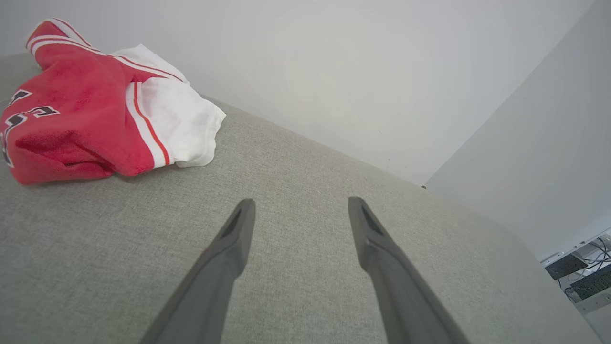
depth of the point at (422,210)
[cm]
approximately 40.5 centimeters
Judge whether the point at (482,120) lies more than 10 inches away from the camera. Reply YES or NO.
YES
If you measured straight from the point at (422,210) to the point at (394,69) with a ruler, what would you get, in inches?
approximately 14.5 inches
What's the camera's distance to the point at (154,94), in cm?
approximately 26.6 centimeters
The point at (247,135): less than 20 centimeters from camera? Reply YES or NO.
NO
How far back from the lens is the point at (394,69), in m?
approximately 0.572 meters
